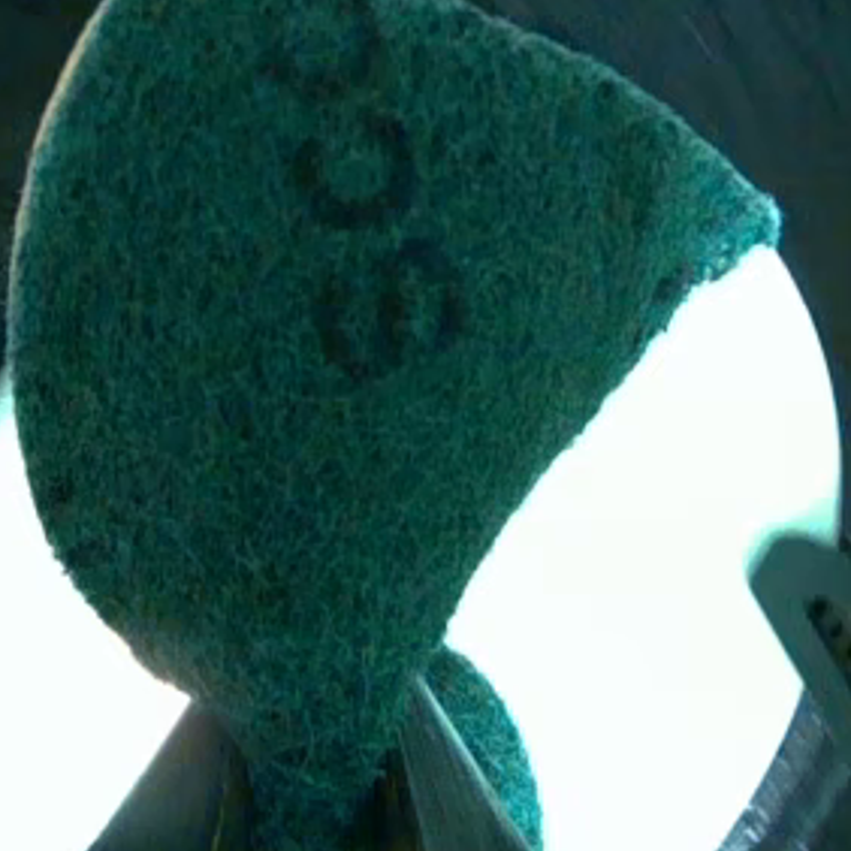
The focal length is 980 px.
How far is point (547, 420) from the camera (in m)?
0.077
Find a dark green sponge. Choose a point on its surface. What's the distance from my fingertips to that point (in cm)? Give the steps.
Where the fingertips would meet: at (299, 714), depth: about 9.5 cm
Dark green sponge: at (378, 224), depth: about 7.3 cm
Ahead = object depth - fingertip depth = 7.3 - 9.5 = -2.2 cm
Right of the fingertips: about 0.6 cm
Down from the fingertips: about -4.4 cm
Total distance = sqrt(ahead^2 + right^2 + down^2) = sqrt((-2.2)^2 + 0.6^2 + (-4.4)^2) = 5.0 cm
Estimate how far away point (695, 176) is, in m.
0.077
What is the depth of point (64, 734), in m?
0.165
